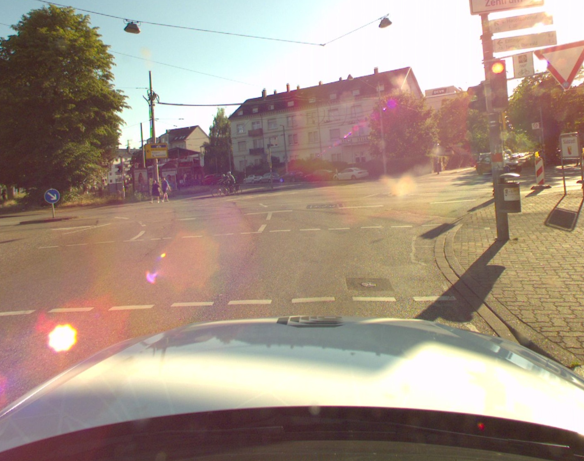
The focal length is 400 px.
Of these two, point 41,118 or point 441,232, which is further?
point 41,118

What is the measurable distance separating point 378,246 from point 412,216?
3629 mm

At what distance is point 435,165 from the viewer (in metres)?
43.7

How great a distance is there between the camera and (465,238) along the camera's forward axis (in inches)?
294

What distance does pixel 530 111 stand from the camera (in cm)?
3843

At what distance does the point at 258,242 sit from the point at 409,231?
3.18 meters

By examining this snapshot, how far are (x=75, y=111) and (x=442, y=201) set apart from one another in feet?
91.1

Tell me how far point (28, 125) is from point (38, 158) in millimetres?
5190

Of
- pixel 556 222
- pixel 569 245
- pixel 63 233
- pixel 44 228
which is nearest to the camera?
pixel 569 245

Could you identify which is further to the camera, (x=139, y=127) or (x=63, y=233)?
(x=139, y=127)

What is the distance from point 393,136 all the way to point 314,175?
35.2ft

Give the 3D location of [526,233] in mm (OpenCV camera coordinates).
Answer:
(4288, 36, 7249)

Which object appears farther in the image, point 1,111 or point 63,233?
point 1,111

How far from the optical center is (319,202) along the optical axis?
1514cm

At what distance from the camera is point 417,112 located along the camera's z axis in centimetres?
4617

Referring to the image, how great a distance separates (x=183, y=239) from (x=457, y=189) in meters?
12.9

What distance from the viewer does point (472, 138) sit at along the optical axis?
7409 centimetres

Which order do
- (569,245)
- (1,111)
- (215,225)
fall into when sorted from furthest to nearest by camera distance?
1. (1,111)
2. (215,225)
3. (569,245)

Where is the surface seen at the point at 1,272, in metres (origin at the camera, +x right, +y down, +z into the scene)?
(-5.26, 0.70, 7.62)

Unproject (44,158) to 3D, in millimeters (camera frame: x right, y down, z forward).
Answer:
(-18200, -5333, 29542)

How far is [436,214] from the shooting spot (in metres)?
10.7

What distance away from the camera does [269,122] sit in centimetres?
7562

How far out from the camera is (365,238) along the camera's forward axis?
812 cm
